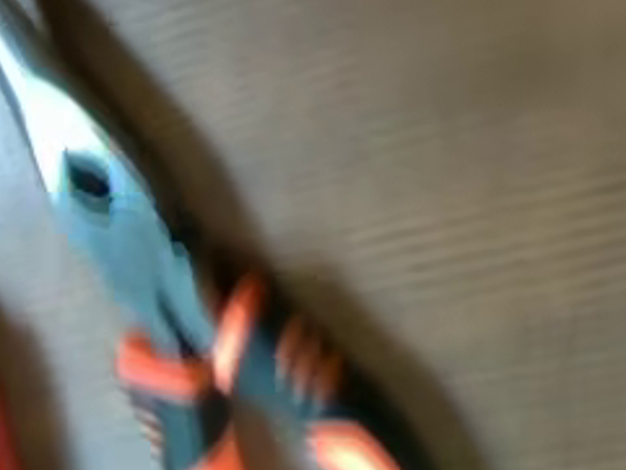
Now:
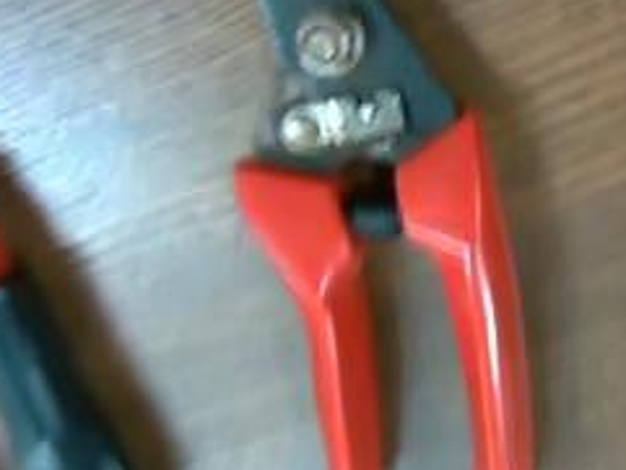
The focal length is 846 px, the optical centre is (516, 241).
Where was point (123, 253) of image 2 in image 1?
out of view
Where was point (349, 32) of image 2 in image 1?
out of view
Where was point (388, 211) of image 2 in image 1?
out of view
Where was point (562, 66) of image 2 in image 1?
[64, 312]
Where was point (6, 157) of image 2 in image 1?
out of view
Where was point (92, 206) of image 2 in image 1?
out of view
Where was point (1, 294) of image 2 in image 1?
out of view
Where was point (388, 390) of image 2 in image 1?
out of view
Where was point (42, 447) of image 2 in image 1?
out of view
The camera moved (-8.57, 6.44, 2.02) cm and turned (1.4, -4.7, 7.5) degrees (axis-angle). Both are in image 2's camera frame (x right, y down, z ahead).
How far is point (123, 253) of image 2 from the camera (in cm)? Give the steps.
In image 1: out of view, so can't triangulate
Estimated depth ~ 18.4 cm
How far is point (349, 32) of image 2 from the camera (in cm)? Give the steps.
In image 1: out of view, so can't triangulate
Estimated depth ~ 15.1 cm
